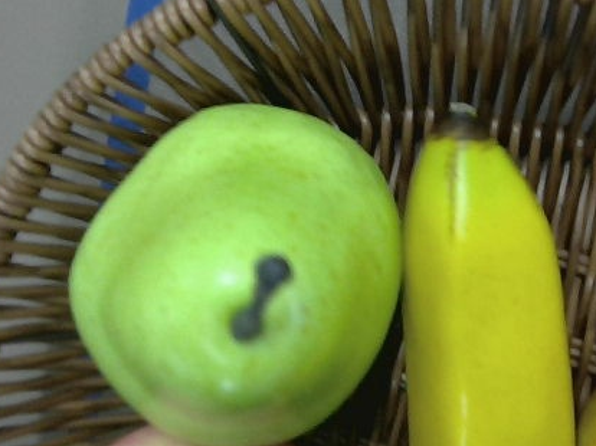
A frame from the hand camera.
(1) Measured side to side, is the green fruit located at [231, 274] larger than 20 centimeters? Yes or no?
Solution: No.
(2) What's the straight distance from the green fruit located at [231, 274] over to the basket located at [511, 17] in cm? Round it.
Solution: ~9 centimeters
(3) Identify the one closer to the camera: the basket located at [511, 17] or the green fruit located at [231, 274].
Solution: the green fruit
